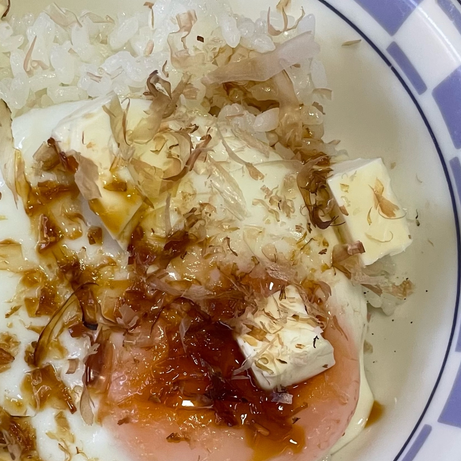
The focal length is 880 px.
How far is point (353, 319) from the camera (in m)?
0.182
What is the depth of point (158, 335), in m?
0.171
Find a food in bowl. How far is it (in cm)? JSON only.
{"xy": [103, 263], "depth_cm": 17.4}
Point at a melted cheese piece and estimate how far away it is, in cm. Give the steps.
Position in the image: (369, 208)
Edge pixels: (348, 161), (391, 255)
Span in the image = sqrt((391 - 348)**2 + (255 - 161)**2) = 103 px
Real span ~ 2.1 cm
Depth = focal length * real span / span in the image = 880 * 2.1 / 103 = 17.9 cm
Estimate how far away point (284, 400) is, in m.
0.172
